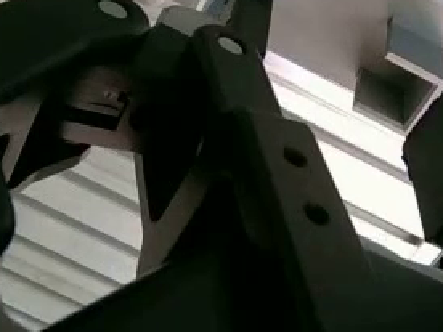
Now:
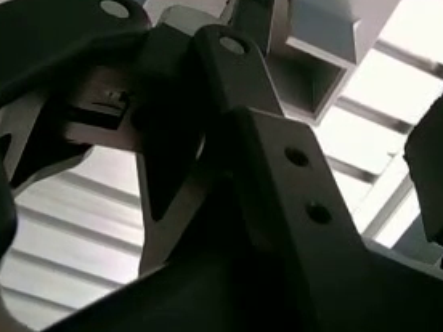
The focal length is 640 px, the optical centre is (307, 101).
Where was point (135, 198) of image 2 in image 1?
hidden
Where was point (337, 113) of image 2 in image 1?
hidden
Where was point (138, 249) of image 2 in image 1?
hidden
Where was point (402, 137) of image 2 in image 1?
out of view
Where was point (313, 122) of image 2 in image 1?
[403, 133]
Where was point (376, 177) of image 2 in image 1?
out of view
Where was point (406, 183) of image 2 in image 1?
out of view
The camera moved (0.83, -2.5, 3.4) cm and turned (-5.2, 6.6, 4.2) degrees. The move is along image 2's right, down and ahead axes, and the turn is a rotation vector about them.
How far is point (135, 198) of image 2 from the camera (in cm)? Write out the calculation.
Match in image 1: hidden, so can't triangulate
Estimated depth ≈ 38.4 cm
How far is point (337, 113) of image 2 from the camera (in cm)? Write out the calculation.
Match in image 1: hidden, so can't triangulate
Estimated depth ≈ 34.8 cm
